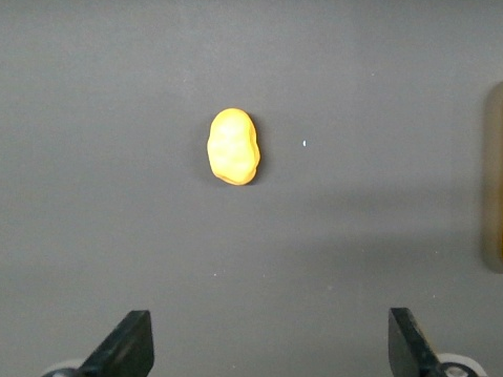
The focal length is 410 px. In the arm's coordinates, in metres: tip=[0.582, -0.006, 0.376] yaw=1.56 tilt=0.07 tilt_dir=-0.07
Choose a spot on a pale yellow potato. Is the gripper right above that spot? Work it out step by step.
Pale yellow potato: at (234, 155)
Spot straight below the gripper: (290, 184)
Gap right in the picture ≈ -0.065 m
Gap up in the picture ≈ 0.043 m
Picture right, in the arm's axes = (cos(yaw), sin(yaw)) = (cos(1.56), sin(1.56)) = (0.011, 1.000)
Picture up, in the arm's axes = (-sin(yaw), cos(yaw)) = (-1.000, 0.011)
Move = gap right × picture right + gap up × picture up = -0.065 × (0.011, 1.000) + 0.043 × (-1.000, 0.011) = (-0.044, -0.065) m
Goal = tip + move = (0.582, -0.006) + (-0.044, -0.065) = (0.538, -0.071) m
Distance to move = √((-0.044)² + (-0.065)²) = 0.078 m
Lined up (within 0.02 m)? 0.078 ≥ 0.02, so no
